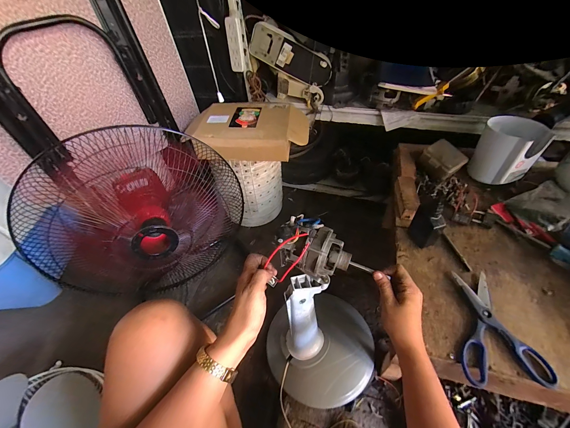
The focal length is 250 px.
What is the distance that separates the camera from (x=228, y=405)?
41.0 cm

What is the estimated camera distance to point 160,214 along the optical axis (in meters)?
0.51

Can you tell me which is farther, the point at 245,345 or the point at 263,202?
the point at 263,202

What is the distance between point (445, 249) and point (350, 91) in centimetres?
57.6

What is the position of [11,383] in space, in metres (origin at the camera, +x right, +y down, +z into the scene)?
(-0.686, 0.425, 0.624)

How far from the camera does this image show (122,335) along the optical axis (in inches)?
12.89

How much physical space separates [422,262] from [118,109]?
3.040ft

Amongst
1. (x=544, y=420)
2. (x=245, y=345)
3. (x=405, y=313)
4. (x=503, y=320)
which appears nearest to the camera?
(x=245, y=345)

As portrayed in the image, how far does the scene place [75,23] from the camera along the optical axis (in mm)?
608

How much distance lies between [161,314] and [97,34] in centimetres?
74.6

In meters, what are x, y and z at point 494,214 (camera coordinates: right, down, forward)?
(0.498, 0.001, 0.591)

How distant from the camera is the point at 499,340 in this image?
0.41 meters

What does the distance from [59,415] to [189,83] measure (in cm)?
102.0

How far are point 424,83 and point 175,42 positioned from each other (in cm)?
77.6

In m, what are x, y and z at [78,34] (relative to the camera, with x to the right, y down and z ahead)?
(-0.516, -0.448, 0.622)

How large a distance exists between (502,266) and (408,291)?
0.28 m

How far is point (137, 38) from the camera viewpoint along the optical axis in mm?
702

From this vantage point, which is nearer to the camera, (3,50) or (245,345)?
(245,345)

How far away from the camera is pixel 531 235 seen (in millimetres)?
551

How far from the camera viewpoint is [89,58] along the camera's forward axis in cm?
65.7

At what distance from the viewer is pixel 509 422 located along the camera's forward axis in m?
0.53

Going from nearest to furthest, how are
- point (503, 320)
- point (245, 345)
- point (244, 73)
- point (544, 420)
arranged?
1. point (245, 345)
2. point (503, 320)
3. point (544, 420)
4. point (244, 73)

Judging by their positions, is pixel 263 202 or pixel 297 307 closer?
pixel 297 307
